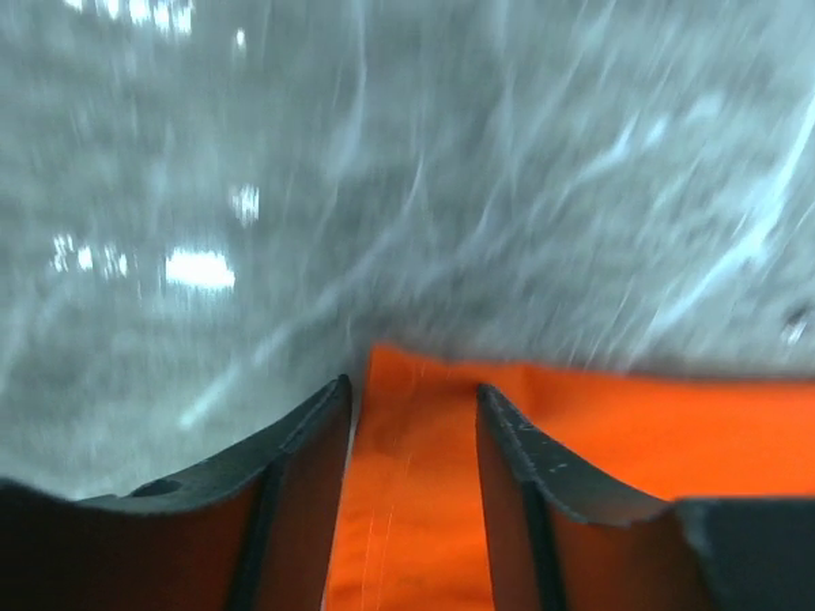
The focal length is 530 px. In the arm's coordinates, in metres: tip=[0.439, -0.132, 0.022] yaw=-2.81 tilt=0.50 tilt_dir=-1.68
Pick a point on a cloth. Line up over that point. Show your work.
Cloth: at (410, 574)
Spot straight below the gripper: (407, 380)
Error right in the picture ≈ 0.000 m
Error up in the picture ≈ -0.082 m
Picture right, in the arm's axes = (cos(yaw), sin(yaw)) = (cos(-2.81), sin(-2.81)) = (-0.946, -0.326)
Picture up, in the arm's axes = (-sin(yaw), cos(yaw)) = (0.326, -0.946)
Move = error right · picture right + error up · picture up = 0.000 · (-0.946, -0.326) + (-0.082) · (0.326, -0.946) = (-0.027, 0.078) m
New position = tip + move = (0.439, -0.132) + (-0.027, 0.078) = (0.412, -0.054) m
Distance to move = √((-0.027)² + 0.078²) = 0.083 m
Lined up already (within 0.02 m)? 0.083 ≥ 0.02, so no
